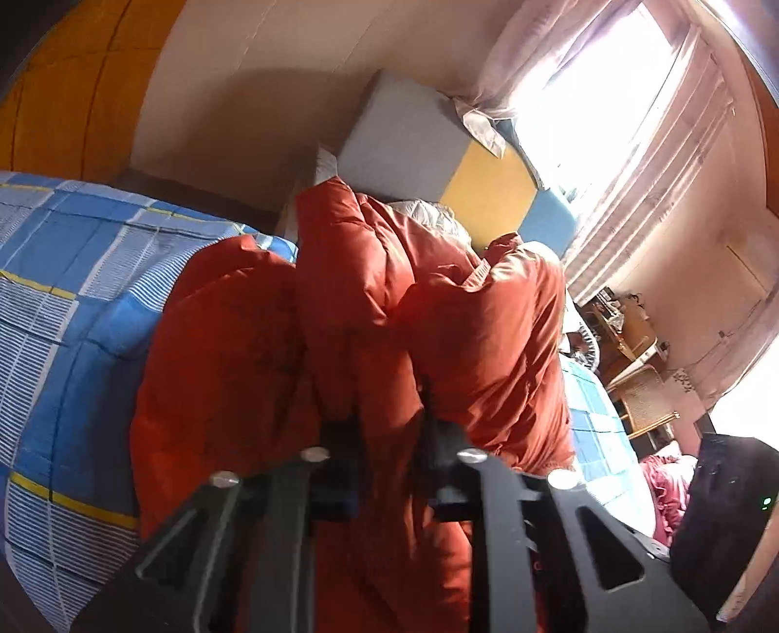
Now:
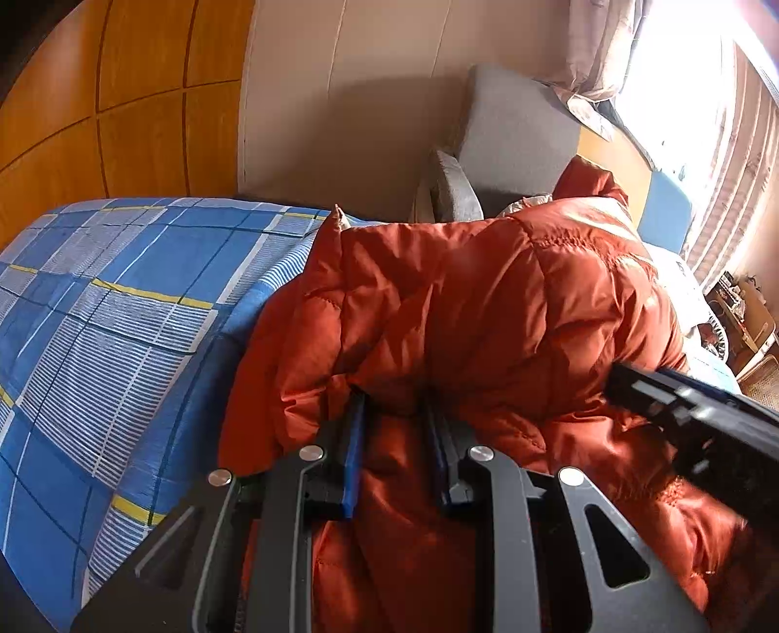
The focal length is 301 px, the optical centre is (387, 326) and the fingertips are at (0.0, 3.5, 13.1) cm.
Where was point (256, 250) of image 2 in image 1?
[117, 242]
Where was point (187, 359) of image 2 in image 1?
[55, 348]
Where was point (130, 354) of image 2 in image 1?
[12, 340]
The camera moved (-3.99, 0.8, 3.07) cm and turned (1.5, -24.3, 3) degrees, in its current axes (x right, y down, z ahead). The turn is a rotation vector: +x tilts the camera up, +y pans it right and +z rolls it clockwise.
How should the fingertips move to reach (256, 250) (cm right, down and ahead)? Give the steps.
In image 1: (117, 242)
Lens distortion: too large to triangulate
Depth ≈ 25.4 cm
Right of the camera ≈ -12.1 cm
Down from the camera ≈ -7.0 cm
Offset = (right, down, depth) - fingertips = (-12.1, -7.0, 25.4) - (0.0, 3.5, 13.1) = (-12.1, -10.5, 12.3) cm
Between the fingers? no
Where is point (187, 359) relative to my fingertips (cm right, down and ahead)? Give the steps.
In image 1: (55, 348)
Lens distortion: too large to triangulate
Depth ≈ 16.9 cm
Right of the camera ≈ -13.4 cm
Down from the camera ≈ 2.2 cm
Offset = (right, down, depth) - fingertips = (-13.4, 2.2, 16.9) - (0.0, 3.5, 13.1) = (-13.4, -1.3, 3.8) cm
Between the fingers? no
